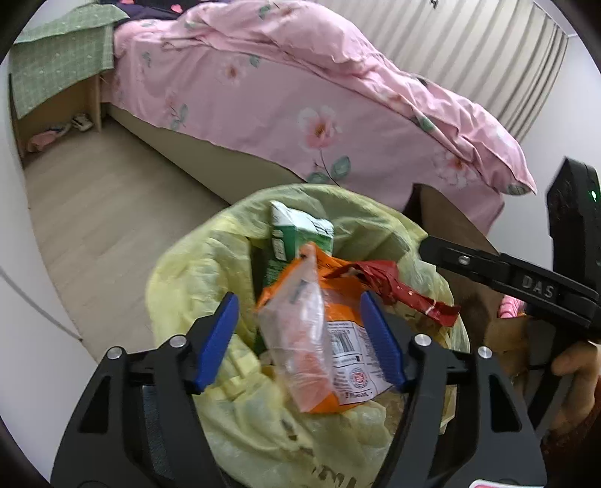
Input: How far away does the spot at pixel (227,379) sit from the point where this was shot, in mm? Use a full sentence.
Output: The z-distance from the camera to the spot at pixel (227,379) is 95 mm.
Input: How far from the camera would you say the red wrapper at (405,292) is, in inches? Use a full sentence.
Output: The red wrapper at (405,292) has a depth from the camera of 6.9 in.
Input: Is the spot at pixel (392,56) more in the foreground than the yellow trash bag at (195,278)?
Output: no
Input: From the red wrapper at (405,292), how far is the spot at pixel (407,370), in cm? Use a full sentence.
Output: Taking depth into account, the red wrapper at (405,292) and the spot at pixel (407,370) are 12.5 cm apart.
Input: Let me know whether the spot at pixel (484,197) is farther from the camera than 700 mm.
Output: no
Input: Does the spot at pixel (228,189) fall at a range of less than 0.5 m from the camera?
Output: no
